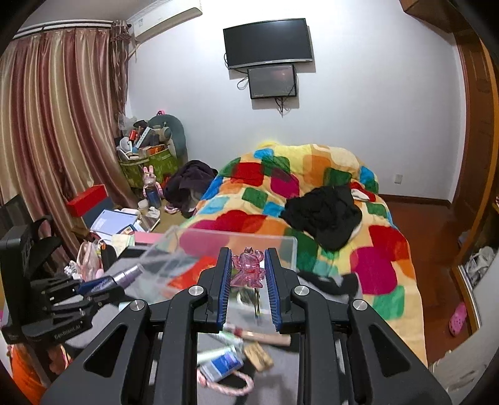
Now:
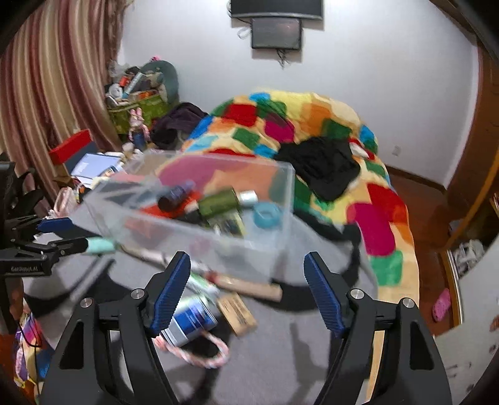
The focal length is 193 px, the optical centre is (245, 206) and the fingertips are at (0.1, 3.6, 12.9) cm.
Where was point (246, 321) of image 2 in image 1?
[265, 361]
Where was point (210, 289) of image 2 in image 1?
[237, 341]
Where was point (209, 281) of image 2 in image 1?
[236, 335]
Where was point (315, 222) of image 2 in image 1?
[316, 280]
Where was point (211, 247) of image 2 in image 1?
[235, 309]
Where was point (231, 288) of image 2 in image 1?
[253, 339]
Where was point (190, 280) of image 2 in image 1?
[221, 335]
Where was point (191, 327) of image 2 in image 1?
[224, 368]
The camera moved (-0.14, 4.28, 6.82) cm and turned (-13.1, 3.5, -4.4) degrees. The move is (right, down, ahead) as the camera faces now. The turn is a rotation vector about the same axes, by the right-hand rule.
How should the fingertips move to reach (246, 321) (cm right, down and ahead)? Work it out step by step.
Same point in image 1: (265, 361)
Lens distortion: too large to triangulate
Depth ≈ 16.0 cm
Right of the camera ≈ 0.1 cm
Down from the camera ≈ 10.9 cm
From the fingertips = (right, down, depth) − fingertips = (0.1, 10.9, 16.0) − (0.1, 3.6, 12.9) = (0.0, 7.3, 3.1) cm
If I closed now, would that point be between the fingertips? no
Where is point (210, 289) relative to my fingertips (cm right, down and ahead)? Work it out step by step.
Same point in image 1: (237, 341)
Lens distortion: too large to triangulate
Depth ≈ 17.5 cm
Right of the camera ≈ -3.4 cm
Down from the camera ≈ 8.2 cm
From the fingertips = (right, down, depth) − fingertips = (-3.4, 8.2, 17.5) − (0.1, 3.6, 12.9) = (-3.5, 4.6, 4.6) cm
If I closed now, would that point be between the fingertips? no
